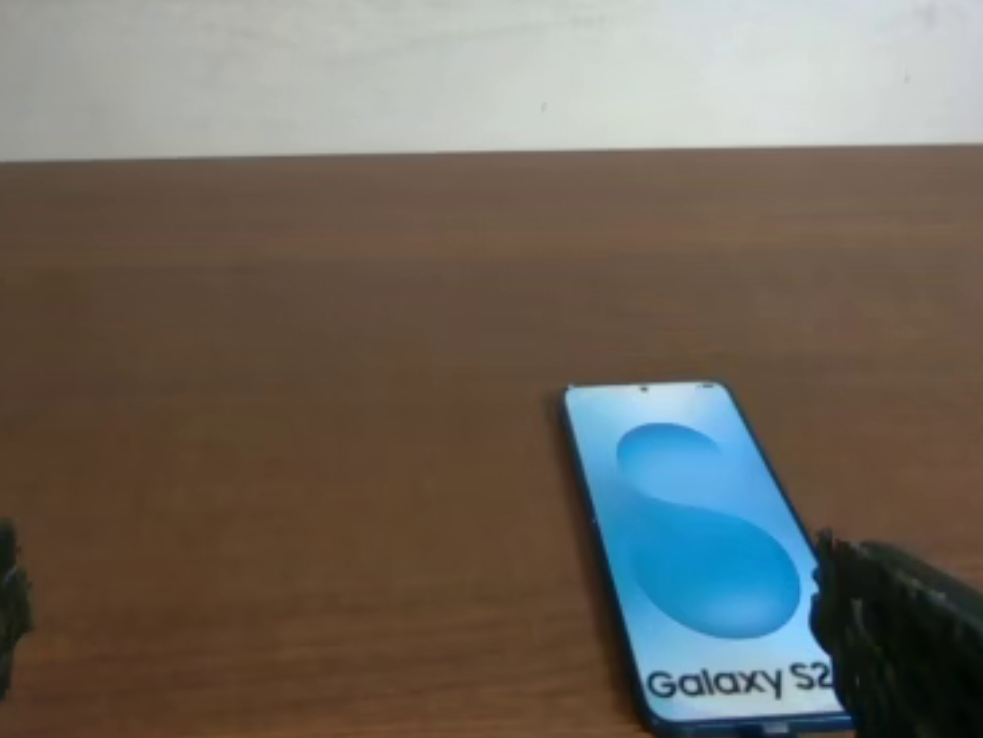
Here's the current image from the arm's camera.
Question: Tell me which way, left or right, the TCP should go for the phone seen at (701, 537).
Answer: Right.

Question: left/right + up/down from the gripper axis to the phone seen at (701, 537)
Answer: 9.5 centimetres right, 15.0 centimetres down.

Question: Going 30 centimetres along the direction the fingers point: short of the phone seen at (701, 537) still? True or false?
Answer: False.

